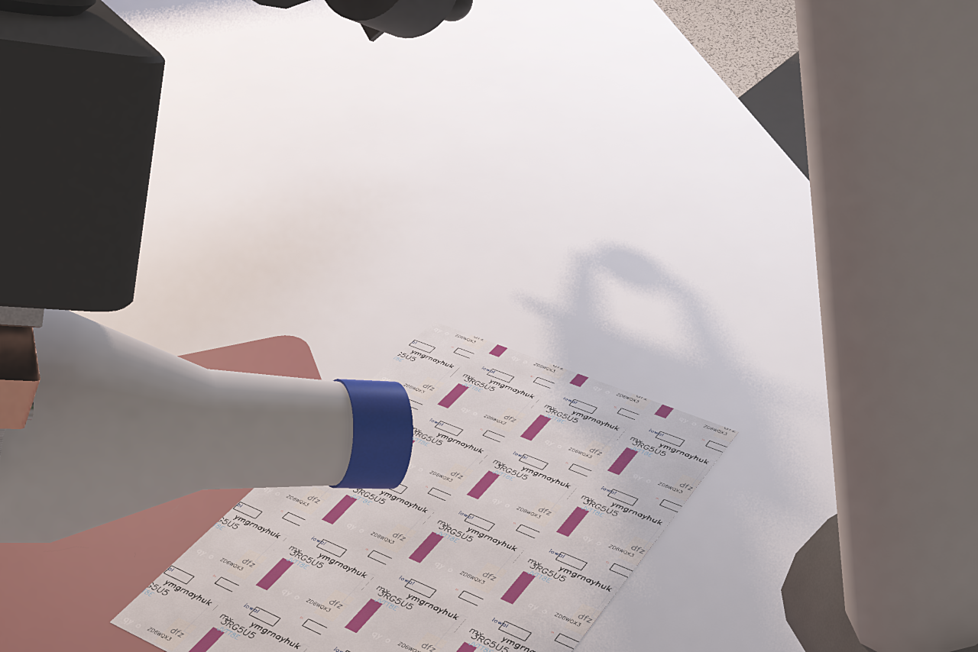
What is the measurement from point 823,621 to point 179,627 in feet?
1.196

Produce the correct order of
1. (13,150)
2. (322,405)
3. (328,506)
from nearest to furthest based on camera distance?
(13,150), (322,405), (328,506)

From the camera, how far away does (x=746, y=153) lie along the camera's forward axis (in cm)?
117.4

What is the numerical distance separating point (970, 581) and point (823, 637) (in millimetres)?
81

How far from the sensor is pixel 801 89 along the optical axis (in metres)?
1.689

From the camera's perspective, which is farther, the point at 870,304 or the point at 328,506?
the point at 328,506

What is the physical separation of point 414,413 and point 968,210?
0.558 meters

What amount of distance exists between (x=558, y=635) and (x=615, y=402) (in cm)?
18.6

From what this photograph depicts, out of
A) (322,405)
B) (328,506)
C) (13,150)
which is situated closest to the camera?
(13,150)

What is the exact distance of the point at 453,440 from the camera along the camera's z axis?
36.34 inches

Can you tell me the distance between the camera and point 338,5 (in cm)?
102.6

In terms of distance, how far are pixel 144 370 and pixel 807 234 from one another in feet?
2.468

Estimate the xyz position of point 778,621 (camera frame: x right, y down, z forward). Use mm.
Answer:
(145, 148, 808)

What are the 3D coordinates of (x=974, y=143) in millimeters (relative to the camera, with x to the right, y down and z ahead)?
(122, -46, 404)

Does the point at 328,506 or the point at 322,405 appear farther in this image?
the point at 328,506

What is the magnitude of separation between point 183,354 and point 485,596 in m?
0.279

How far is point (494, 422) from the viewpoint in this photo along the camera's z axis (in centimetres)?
93.5

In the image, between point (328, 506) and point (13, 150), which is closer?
point (13, 150)

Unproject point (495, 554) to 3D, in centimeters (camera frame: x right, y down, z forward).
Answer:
(0.3, 12.1, 84.8)

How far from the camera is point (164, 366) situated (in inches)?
16.08

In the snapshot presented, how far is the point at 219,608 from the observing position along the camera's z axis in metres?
0.821

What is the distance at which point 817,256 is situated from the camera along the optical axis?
18.32 inches

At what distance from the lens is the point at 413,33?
1055 mm
